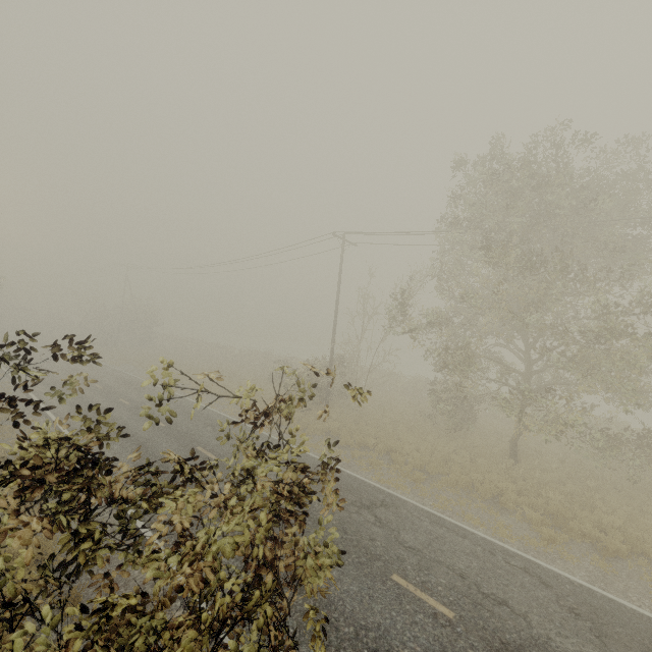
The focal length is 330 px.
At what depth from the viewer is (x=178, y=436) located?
15.7m

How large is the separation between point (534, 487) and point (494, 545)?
4.43 metres

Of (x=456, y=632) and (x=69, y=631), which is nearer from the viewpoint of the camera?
(x=69, y=631)

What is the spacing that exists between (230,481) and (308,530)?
22.6 ft

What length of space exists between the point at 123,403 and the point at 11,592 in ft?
67.0

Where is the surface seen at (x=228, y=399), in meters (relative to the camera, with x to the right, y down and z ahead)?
(-6.99, 5.30, 23.41)

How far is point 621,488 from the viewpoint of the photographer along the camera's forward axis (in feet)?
45.2

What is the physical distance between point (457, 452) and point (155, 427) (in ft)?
51.8

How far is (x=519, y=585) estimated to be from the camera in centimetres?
807

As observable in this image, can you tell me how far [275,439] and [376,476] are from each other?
5.59m

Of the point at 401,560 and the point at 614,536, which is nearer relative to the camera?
the point at 401,560

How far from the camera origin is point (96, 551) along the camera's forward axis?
3.40 metres

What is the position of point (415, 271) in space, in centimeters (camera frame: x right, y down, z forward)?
(526, -322, 1925)

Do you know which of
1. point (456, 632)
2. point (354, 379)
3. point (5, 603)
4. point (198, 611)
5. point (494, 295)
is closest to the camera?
point (5, 603)

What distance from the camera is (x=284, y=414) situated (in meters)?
4.55

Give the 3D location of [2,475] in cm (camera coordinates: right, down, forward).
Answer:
(-341, 157, 343)

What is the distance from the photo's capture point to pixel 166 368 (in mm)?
3883

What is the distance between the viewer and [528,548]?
979cm

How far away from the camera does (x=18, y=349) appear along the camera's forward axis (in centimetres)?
361

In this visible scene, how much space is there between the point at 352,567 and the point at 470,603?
8.93 feet

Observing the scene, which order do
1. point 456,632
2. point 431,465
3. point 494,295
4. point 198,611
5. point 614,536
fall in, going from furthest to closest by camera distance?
point 431,465 → point 494,295 → point 614,536 → point 456,632 → point 198,611
